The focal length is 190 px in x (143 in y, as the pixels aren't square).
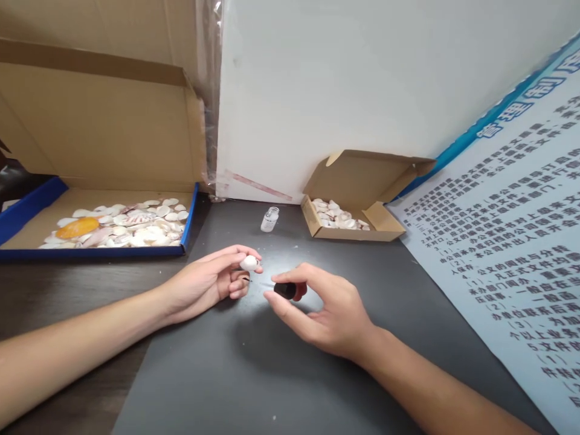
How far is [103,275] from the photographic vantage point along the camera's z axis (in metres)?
0.218

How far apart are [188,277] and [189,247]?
0.119 m

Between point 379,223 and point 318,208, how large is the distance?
0.147 metres

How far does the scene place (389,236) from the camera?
0.421m

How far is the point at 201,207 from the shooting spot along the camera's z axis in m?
0.371

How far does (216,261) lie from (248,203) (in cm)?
24.0

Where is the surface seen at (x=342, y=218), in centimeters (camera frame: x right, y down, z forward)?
(10.5, 0.2, 41.9)

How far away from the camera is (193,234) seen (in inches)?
12.23

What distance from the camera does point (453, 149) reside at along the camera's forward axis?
383 mm

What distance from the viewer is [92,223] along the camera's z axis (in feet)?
0.820

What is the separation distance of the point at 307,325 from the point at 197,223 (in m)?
0.269

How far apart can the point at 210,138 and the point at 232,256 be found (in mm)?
255

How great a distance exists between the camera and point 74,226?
23.6 cm

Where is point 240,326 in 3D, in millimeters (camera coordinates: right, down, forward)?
(-60, 172, 223)

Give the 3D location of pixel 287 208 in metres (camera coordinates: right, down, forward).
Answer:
(-0.009, -0.029, 0.444)

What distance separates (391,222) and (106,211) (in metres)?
0.549

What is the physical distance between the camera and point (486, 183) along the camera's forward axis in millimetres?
336

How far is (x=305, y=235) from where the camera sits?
15.12 inches
